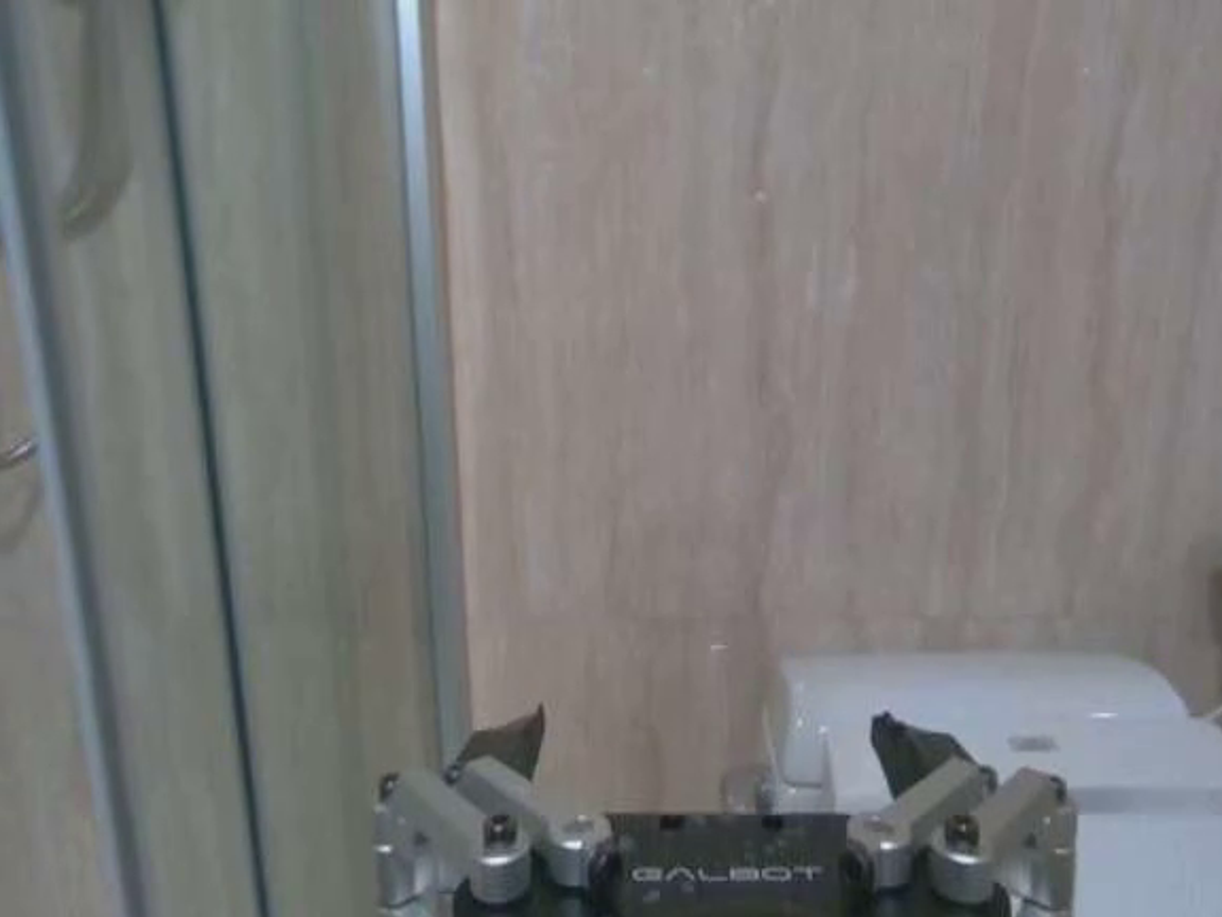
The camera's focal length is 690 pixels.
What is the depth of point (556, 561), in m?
0.837
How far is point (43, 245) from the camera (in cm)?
47.1
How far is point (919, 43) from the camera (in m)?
0.745
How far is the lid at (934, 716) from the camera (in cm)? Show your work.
Actual size ≈ 41.6 cm
Opposite edges: (766, 721), (1184, 710)
Size in pixels = √((1184 - 766)² + (721 - 710)²) = 418 px
Depth = focal length × actual size / size in pixels = 690 × 41.6 / 418 = 68.7 cm
